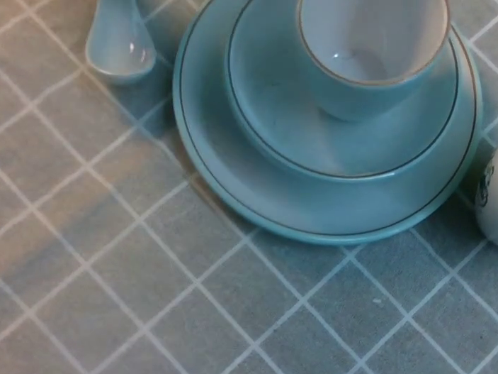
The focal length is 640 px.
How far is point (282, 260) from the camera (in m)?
0.374
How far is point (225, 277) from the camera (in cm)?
36.9
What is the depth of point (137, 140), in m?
0.380
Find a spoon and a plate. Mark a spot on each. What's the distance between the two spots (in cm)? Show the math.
Spoon: pixel (120, 52), depth ≈ 38.3 cm
Plate: pixel (315, 210), depth ≈ 36.7 cm
Gap in the image plane ≈ 14.9 cm
Depth gap = 38.3 − 36.7 = 1.6 cm
Distance = √(gap in the image plane² + depth gap²) = √(14.9² + 1.6²) = 15.0 cm
